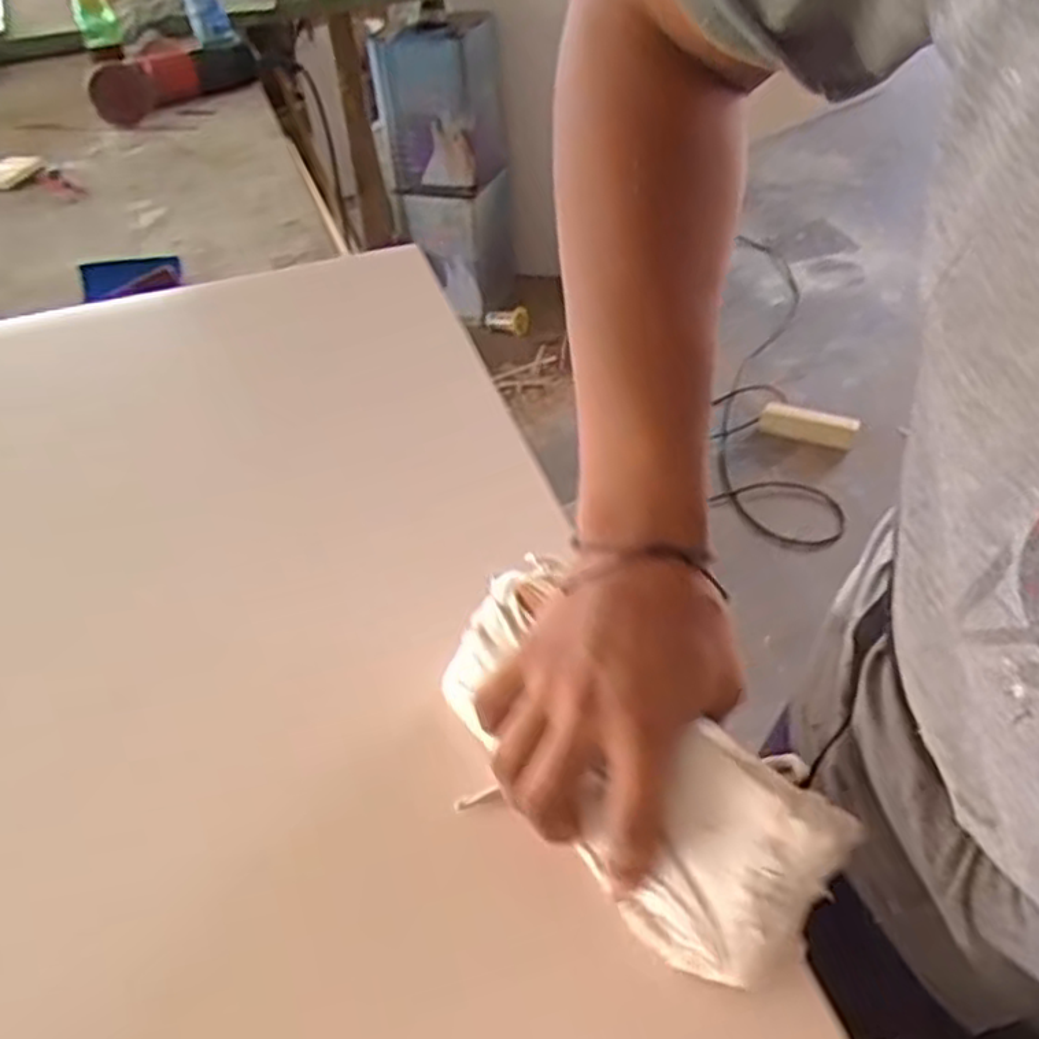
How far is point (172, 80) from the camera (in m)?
1.272
